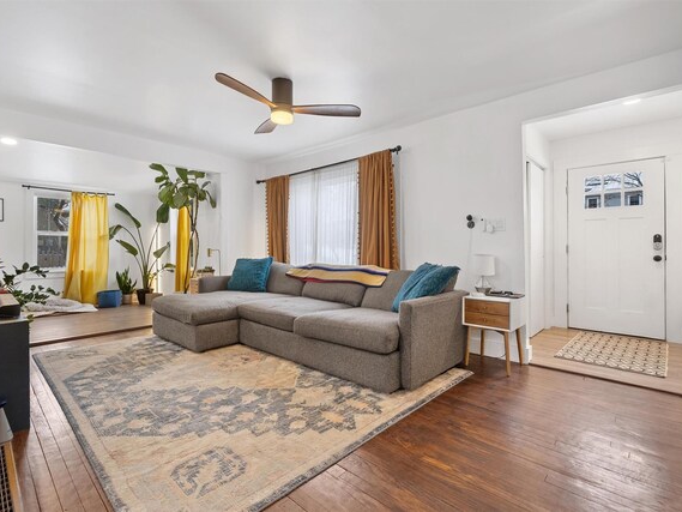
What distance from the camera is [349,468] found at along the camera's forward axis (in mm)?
1686

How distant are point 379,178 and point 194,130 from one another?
2.31 metres

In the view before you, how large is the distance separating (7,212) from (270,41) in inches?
276

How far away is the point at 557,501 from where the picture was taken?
1.44 meters

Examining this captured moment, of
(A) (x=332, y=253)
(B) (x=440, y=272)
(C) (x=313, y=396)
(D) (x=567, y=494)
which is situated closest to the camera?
(D) (x=567, y=494)

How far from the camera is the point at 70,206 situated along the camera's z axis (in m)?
7.40

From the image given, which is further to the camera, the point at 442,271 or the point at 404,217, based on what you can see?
the point at 404,217

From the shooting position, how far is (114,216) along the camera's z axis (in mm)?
7802

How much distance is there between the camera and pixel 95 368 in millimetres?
3080

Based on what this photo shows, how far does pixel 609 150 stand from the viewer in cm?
417

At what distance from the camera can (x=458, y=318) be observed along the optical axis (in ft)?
10.1

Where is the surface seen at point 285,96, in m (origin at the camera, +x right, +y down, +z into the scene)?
(-0.45, -1.31, 2.99)

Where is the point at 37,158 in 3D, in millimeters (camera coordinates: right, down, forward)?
(-4245, -1361, 5217)

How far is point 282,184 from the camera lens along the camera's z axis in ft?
18.2

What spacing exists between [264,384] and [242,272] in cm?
226

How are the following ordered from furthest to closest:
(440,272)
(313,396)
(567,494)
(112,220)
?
1. (112,220)
2. (440,272)
3. (313,396)
4. (567,494)

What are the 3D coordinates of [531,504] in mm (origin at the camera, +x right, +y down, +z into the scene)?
(769, 999, 1430)

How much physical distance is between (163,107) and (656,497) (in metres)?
4.58

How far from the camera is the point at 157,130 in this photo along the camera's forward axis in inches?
174

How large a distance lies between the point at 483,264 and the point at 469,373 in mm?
980

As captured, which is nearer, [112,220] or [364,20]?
[364,20]

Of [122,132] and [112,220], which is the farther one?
[112,220]

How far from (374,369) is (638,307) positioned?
138 inches
